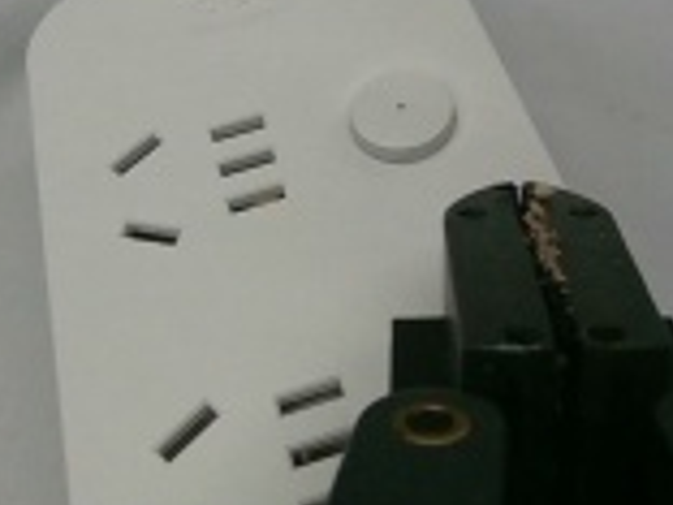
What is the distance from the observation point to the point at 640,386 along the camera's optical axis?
0.074 metres

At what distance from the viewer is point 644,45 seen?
0.171 metres

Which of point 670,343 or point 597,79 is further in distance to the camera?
point 597,79

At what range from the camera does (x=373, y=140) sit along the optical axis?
126 millimetres

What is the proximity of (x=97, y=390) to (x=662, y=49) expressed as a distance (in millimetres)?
118

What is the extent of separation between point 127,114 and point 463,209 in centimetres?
6.2

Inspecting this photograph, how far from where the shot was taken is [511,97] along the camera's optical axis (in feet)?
0.426

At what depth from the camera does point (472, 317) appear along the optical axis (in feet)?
0.258

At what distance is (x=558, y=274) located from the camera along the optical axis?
0.083m

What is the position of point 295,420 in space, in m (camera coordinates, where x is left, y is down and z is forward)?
(0.004, 0.019, 0.109)

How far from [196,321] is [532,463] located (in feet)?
0.178

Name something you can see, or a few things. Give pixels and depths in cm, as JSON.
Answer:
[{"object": "strip", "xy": [235, 205], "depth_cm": 12.7}, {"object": "round button", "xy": [399, 123], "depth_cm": 12.7}]

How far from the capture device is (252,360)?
115mm

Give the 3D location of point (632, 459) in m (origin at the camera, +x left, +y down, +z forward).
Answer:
(-0.024, 0.017, 0.075)

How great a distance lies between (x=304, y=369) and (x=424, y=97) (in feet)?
0.137

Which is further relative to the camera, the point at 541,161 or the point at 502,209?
the point at 541,161

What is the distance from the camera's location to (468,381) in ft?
0.249

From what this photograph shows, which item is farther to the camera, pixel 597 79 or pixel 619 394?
pixel 597 79
